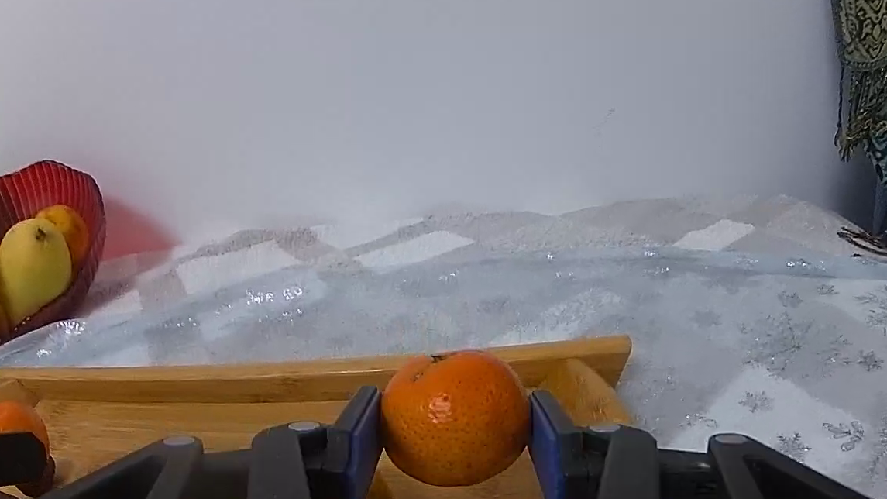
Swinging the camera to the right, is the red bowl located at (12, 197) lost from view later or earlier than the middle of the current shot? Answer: earlier
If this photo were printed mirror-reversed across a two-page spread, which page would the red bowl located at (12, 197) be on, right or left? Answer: right
